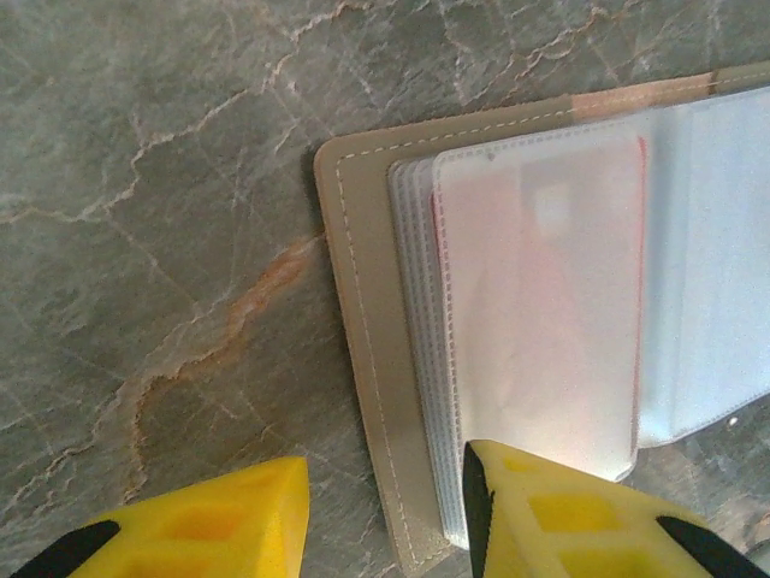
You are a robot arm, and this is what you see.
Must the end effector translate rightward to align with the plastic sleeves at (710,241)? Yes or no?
Yes.

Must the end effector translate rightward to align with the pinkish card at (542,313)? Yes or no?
Yes.

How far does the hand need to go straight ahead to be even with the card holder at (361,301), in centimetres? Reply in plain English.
Moving straight along its axis, the tool tip reaches the level of the card holder at (361,301) after 2 centimetres.

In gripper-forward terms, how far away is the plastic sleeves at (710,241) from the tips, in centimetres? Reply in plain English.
Projected onto the approach axis, the distance from the fingertips to the plastic sleeves at (710,241) comes to 4 centimetres.

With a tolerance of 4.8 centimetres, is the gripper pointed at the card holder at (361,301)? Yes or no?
Yes.

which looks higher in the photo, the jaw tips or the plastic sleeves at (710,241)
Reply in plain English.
In the photo, the plastic sleeves at (710,241) appears higher than the jaw tips.

